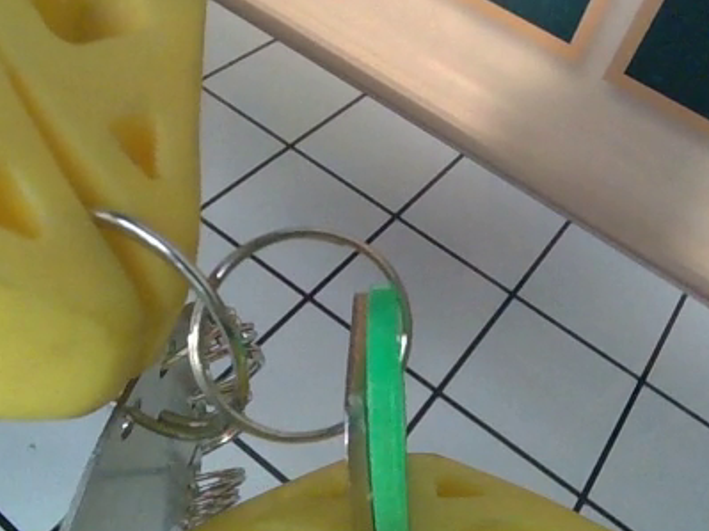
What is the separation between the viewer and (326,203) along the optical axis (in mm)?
502

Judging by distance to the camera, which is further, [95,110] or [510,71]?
[510,71]

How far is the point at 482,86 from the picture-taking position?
0.551 m

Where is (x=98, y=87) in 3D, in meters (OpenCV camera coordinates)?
(-0.022, -0.015, 0.061)

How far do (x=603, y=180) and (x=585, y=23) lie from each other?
4.80 inches

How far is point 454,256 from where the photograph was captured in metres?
0.494

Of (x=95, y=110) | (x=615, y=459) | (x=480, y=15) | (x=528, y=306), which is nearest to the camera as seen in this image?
(x=95, y=110)

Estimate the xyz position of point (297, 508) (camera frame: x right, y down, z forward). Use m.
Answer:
(-0.006, 0.026, 0.077)

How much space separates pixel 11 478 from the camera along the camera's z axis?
0.347 meters

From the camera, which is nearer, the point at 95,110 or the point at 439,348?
the point at 95,110

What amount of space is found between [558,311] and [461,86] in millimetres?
204

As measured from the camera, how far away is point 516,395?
430 mm

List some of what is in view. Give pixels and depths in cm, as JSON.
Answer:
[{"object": "green-headed key", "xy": [377, 427], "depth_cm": 6.0}]

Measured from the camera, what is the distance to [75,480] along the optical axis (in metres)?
0.353

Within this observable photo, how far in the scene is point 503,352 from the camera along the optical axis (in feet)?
1.472

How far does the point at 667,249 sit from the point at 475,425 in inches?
9.24

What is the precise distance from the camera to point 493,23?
51.6cm

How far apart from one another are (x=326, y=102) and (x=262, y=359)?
26.5cm
